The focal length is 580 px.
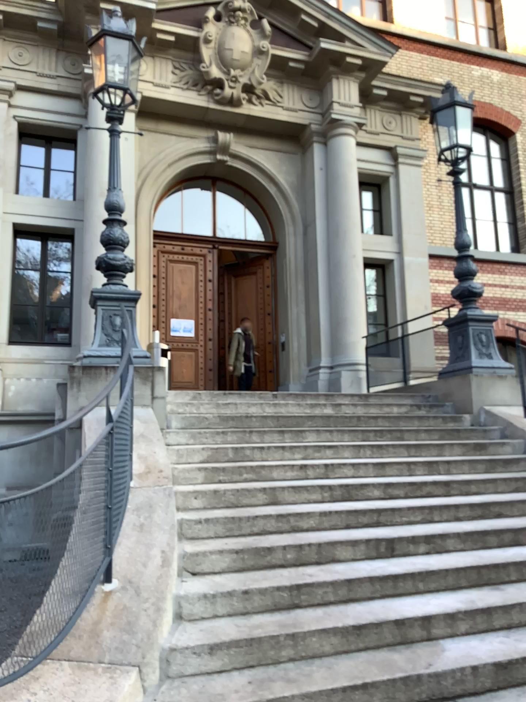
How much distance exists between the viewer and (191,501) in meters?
3.90

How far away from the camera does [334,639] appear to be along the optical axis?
113 inches

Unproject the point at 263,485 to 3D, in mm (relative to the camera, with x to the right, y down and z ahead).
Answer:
(8, 1045, 4266)

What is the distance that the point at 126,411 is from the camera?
3.37 metres

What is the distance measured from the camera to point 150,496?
3.74 m

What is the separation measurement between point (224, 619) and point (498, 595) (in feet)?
5.06

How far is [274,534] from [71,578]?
1496mm

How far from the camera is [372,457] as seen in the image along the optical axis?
4.97 m

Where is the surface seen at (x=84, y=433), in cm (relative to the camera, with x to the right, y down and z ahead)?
(-81, 41, 264)

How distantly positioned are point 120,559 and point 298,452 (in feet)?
7.18

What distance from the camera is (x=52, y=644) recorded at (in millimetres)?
2400

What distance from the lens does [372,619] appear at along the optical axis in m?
2.98

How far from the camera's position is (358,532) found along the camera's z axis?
3809mm

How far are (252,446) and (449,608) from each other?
7.23 ft

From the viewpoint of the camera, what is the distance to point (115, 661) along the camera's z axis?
236 cm

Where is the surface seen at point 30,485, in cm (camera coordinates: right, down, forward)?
(-92, 56, 231)
